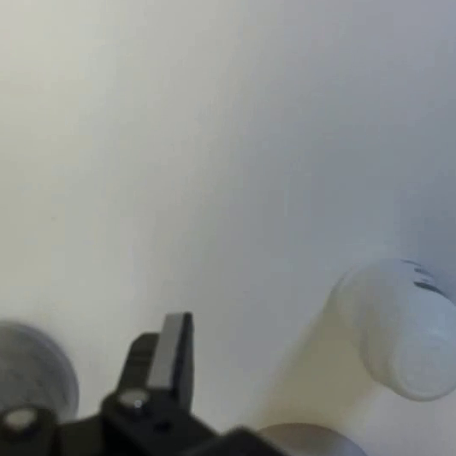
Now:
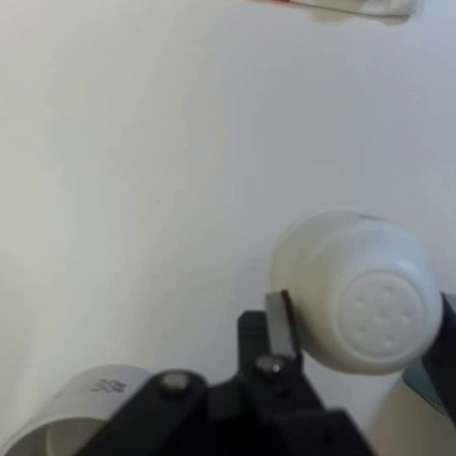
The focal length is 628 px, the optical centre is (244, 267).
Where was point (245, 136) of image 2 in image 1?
[415, 136]
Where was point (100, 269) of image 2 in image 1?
[251, 321]
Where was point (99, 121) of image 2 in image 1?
[225, 144]
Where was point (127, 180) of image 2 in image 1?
[270, 213]
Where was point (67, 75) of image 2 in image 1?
[176, 92]
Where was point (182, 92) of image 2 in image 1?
[326, 90]
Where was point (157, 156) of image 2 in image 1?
[303, 178]
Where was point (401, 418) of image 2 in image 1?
out of view
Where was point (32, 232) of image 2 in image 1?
[167, 288]
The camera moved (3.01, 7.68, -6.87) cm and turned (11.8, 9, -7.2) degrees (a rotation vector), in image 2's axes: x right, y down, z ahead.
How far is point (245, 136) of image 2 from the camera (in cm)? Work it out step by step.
Match in image 1: (415, 136)
Lens distortion: small
Corrected for the turn = (415, 136) rotated by (-11.8, -9, 7.2) degrees = (317, 284)
Shift in y = 284 - 136 = 148 px
Pixels from centre = 284 - 267 = 17 px
Depth = (focal length * move down - pixels from centre * move ahead) / shift = (628 * 7.68 - 17 * (-6.87)) / 148 = (4823.04 - (-116.79)) / 148 = 4939.83 / 148 = 33.4 cm
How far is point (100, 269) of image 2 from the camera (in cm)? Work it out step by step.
Match in image 1: (251, 321)
Lens distortion: small
Corrected for the turn = (251, 321) rotated by (-11.8, -9, 7.2) degrees = (134, 451)
Shift in y = 451 - 269 = 182 px
Pixels from centre = 451 - 267 = 184 px
Depth = (focal length * move down - pixels from centre * move ahead) / shift = (628 * 7.68 - 184 * (-6.87)) / 182 = (4823.04 - (-1264.08)) / 182 = 6087.12 / 182 = 33.4 cm
